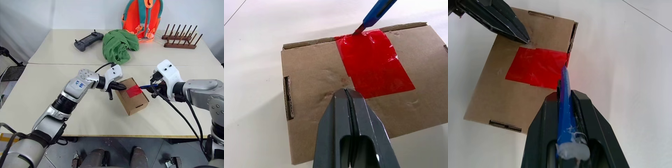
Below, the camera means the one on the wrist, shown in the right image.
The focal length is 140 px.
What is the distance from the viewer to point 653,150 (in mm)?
194

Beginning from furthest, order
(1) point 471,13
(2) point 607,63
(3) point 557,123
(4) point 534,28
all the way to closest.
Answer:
(2) point 607,63 → (4) point 534,28 → (1) point 471,13 → (3) point 557,123

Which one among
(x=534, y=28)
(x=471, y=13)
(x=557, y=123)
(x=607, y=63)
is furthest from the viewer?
(x=607, y=63)

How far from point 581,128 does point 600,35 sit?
0.712 ft

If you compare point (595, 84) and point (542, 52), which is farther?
point (595, 84)

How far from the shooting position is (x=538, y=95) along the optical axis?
144 millimetres

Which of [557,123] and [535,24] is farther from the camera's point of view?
[535,24]

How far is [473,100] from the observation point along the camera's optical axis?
13.8 centimetres

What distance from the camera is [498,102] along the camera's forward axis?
0.458 ft

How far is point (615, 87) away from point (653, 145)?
0.098 m

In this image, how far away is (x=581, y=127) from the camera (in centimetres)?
6.2

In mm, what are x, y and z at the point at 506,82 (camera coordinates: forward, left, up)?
(147, 56, 1)

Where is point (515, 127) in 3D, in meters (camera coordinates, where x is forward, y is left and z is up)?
(0.132, 0.041, -0.043)

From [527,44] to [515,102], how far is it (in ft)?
0.230

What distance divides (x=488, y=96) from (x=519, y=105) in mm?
34

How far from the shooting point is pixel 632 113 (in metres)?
0.207

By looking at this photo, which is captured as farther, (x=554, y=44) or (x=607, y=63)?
(x=607, y=63)

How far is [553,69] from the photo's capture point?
0.510 ft

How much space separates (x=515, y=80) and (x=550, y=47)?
0.057 meters

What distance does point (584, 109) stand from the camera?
67 mm

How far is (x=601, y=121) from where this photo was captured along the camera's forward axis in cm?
6.5

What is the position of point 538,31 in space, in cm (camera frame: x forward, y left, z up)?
(17.2, 2.4, 6.5)
